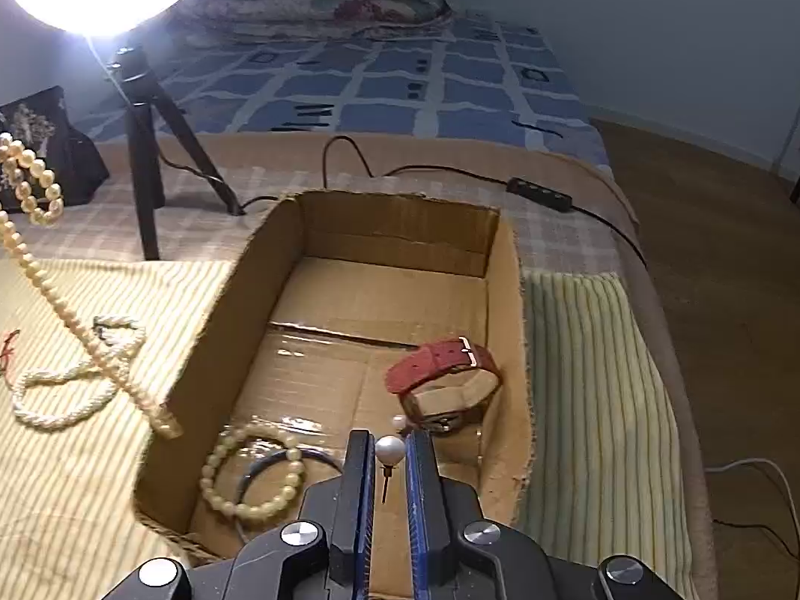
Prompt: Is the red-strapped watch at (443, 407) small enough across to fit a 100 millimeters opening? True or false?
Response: true

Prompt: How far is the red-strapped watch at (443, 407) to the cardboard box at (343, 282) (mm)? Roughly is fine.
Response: 133 millimeters

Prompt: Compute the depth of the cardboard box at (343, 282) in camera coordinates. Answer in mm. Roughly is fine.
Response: 352 millimeters

